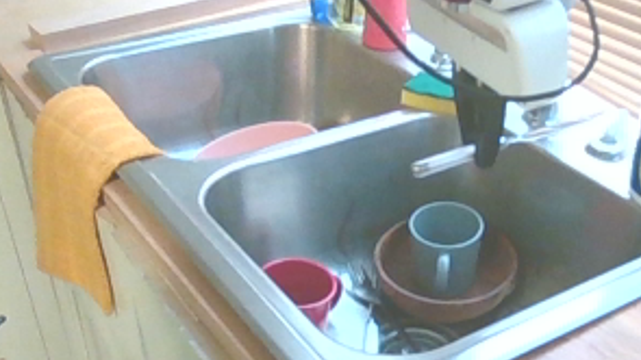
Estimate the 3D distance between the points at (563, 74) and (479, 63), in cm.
7.7
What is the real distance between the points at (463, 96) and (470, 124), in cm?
2.7
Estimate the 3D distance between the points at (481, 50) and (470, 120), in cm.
9.3
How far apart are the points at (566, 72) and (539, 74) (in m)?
0.024
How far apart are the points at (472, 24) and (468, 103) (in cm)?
8.4
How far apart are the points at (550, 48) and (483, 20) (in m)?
0.066
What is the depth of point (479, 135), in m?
0.748
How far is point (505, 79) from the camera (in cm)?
65.6
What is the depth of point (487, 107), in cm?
72.2
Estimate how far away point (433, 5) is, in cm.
72.2
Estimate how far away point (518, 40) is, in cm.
61.0
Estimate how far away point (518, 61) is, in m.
0.621
